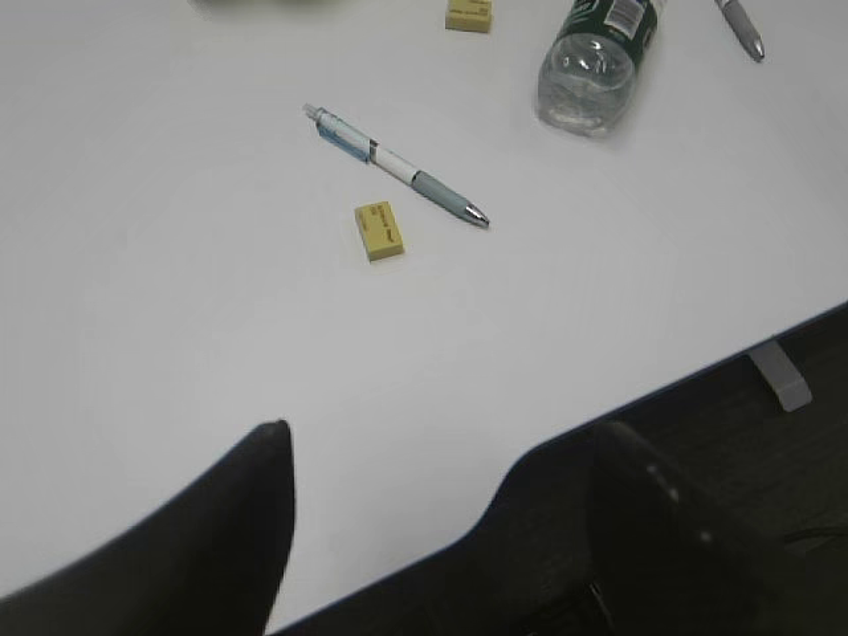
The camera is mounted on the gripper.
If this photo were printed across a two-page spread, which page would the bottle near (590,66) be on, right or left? right
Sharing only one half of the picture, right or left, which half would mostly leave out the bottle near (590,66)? left
